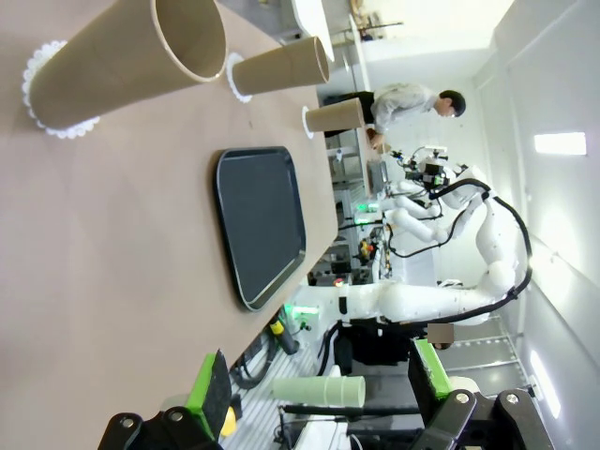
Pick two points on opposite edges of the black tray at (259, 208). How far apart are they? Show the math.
Actual size ≈ 26.2 cm
Edge pixels: (248, 148), (273, 292)
Size in pixels = √((273 − 248)² + (292 − 148)²) = 146 px
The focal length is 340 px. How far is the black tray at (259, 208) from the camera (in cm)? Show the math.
Distance from the camera = focal length × actual size / size in pixels = 340 × 26.2 / 146 = 61.0 cm
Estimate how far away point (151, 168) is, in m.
0.361
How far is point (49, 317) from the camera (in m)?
0.219
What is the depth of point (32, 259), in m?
0.211
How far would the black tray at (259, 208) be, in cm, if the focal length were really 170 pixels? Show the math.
Distance from the camera = focal length × actual size / size in pixels = 170 × 26.2 / 146 = 30.5 cm
